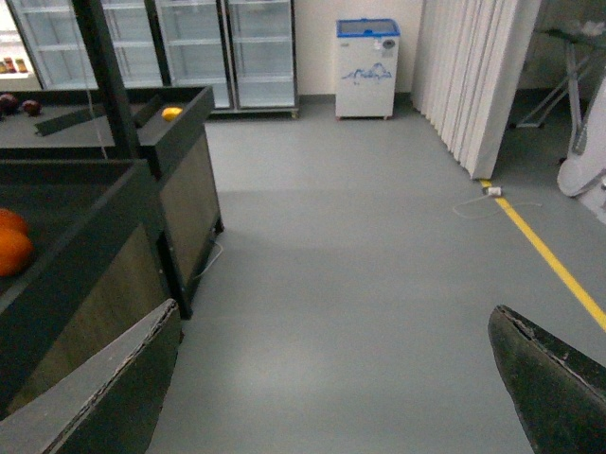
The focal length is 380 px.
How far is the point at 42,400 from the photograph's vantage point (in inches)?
2.51

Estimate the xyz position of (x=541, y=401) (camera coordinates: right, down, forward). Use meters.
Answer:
(0.052, 0.037, 0.081)

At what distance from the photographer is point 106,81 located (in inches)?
33.58

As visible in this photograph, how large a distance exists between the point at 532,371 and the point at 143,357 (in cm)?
8.5

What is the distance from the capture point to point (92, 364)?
7.3cm

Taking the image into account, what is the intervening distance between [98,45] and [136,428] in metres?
0.955

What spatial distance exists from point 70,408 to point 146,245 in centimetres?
99.4

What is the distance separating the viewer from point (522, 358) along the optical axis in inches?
3.38

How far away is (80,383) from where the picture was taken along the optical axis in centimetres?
6.9

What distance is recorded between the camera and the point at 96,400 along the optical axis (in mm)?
66

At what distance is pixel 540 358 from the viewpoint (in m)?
0.081

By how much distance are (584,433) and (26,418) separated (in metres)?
0.100

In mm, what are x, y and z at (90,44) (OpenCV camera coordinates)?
(-464, -408, 813)

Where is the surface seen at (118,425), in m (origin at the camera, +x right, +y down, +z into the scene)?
(-0.036, 0.038, 0.073)

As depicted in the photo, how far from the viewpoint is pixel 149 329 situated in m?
0.084

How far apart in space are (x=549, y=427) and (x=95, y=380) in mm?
92

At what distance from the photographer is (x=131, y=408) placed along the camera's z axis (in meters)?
0.076
